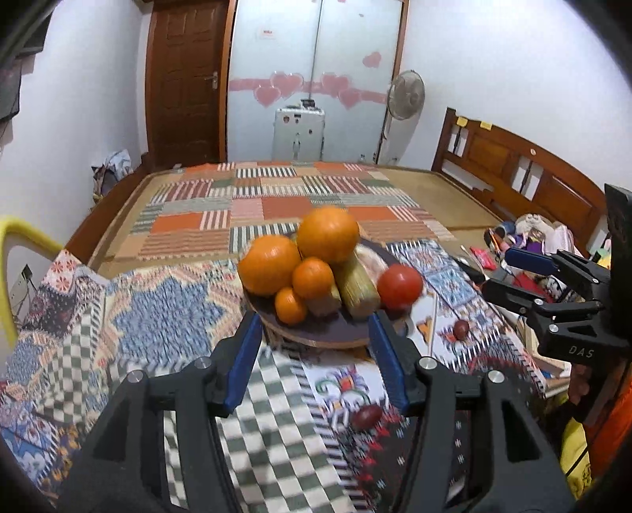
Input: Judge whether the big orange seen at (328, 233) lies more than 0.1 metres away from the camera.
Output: yes
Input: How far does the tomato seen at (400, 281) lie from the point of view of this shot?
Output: 0.224 metres
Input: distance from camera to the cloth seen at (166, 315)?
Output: 0.230 metres
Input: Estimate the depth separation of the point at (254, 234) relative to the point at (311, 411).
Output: 0.520 metres
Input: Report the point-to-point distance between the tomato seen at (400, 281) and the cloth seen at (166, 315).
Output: 0.255 metres
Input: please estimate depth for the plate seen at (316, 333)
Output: 0.222 metres
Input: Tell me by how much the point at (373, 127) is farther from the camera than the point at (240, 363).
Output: 1.978 metres
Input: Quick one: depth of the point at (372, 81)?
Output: 1.761 metres
